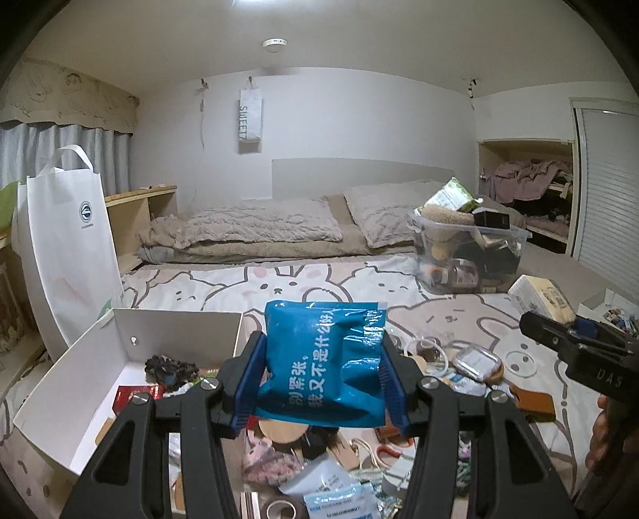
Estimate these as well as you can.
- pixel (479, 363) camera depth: 12.5 inches
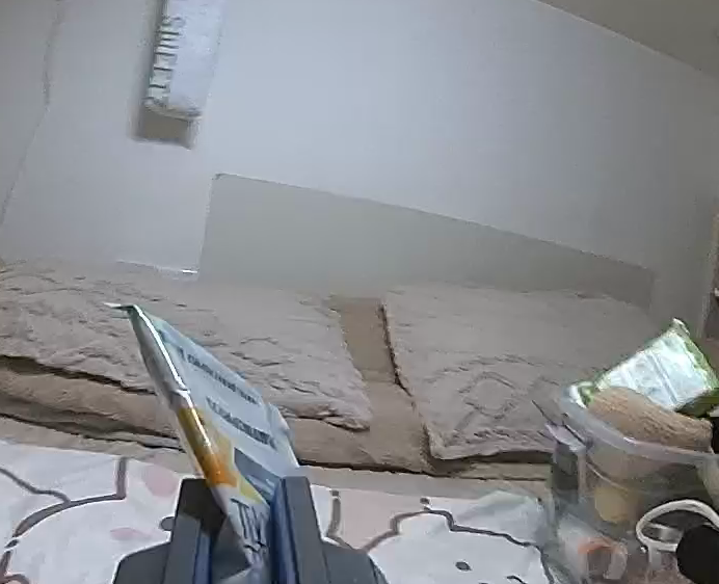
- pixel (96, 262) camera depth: 49.3 inches
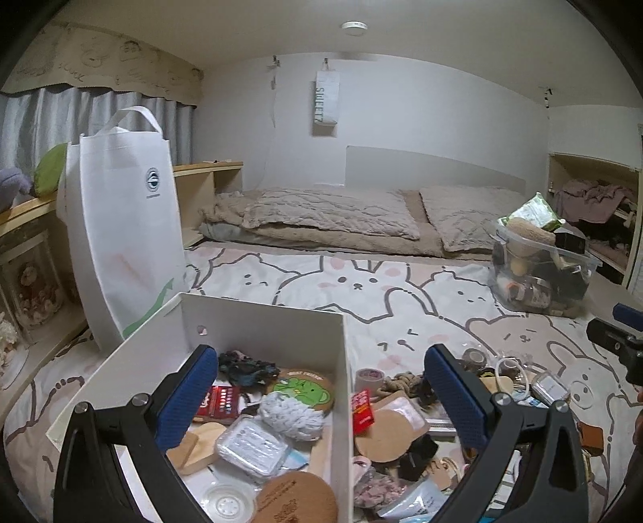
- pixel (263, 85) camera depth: 39.8 inches
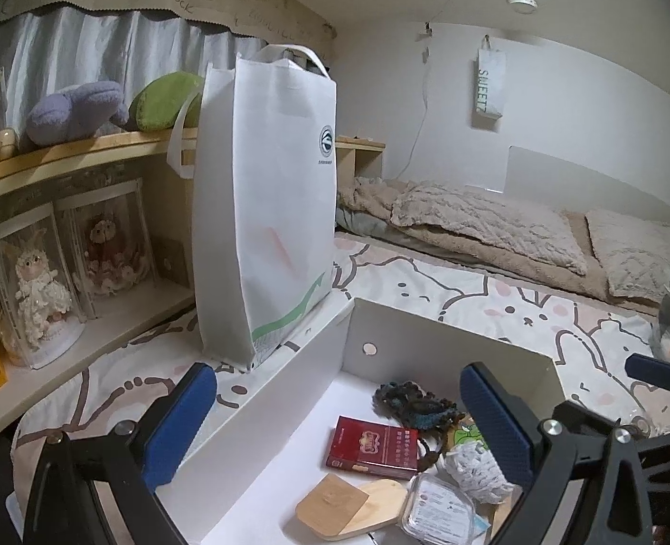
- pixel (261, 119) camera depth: 10.9 inches
